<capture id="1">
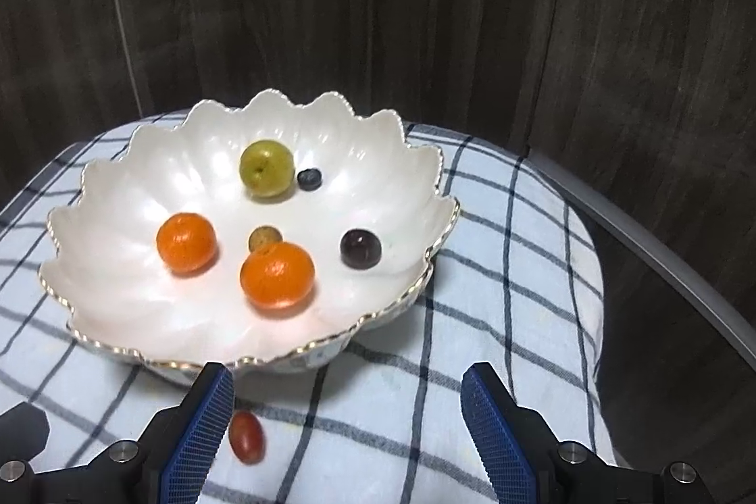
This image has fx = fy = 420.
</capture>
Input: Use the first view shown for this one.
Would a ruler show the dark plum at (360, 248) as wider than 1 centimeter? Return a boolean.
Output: true
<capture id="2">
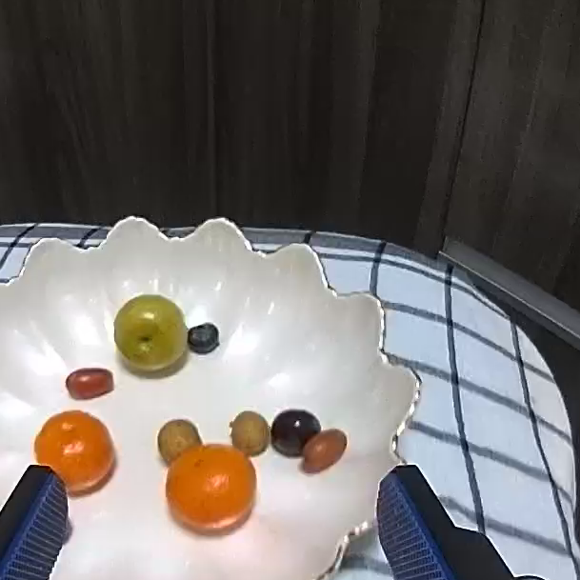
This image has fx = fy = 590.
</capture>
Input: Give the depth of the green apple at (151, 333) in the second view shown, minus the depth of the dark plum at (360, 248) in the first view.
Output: 8.0 centimeters
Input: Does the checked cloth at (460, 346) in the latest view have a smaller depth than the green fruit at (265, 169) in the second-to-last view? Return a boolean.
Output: false
